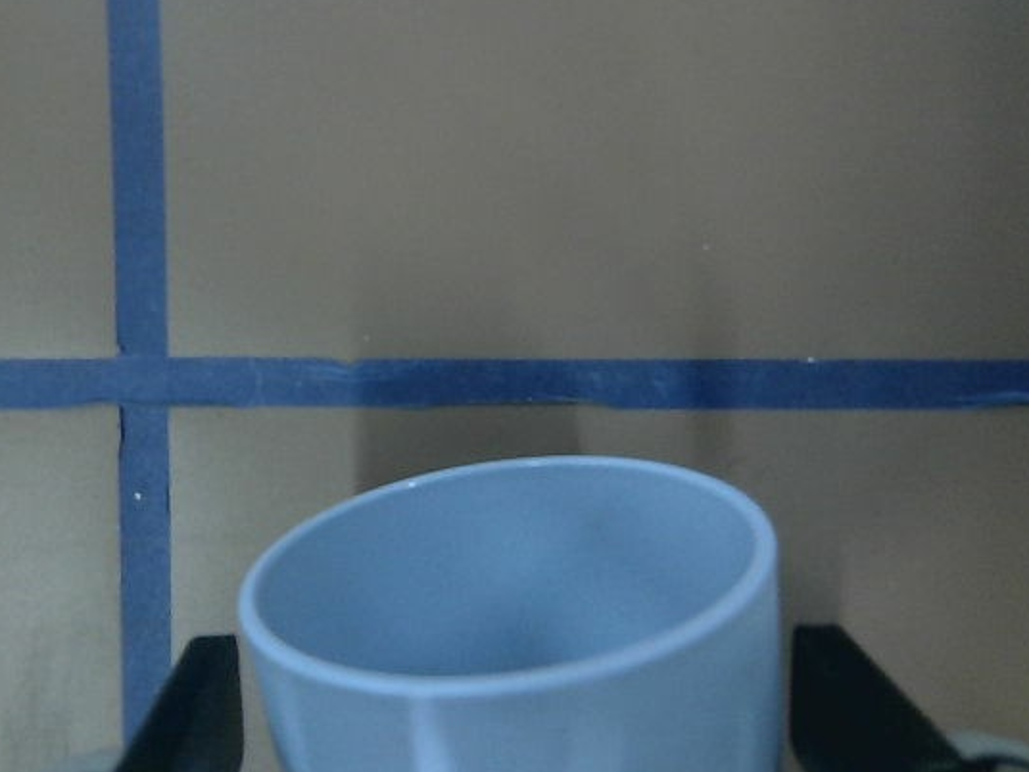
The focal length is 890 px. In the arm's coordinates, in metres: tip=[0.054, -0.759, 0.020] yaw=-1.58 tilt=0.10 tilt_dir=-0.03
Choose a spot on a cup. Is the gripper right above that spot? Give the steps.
Cup: pixel (511, 623)
Spot straight below the gripper: (510, 650)
Gap right in the image ~ 0.000 m
Gap up in the image ~ 0.002 m
Image right, in the arm's axes = (cos(yaw), sin(yaw)) = (cos(-1.58), sin(-1.58)) = (-0.009, -1.000)
Image up, in the arm's axes = (-sin(yaw), cos(yaw)) = (1.000, -0.009)
Move = gap right * image right + gap up * image up = 0.000 * (-0.009, -1.000) + 0.002 * (1.000, -0.009) = (0.002, 0.000) m
Goal = tip + move = (0.054, -0.759) + (0.002, 0.000) = (0.056, -0.759) m
Distance to move = sqrt(0.002**2 + 0.000**2) = 0.002 m
Lined up (within 0.02 m)? 0.002 < 0.02, so yes
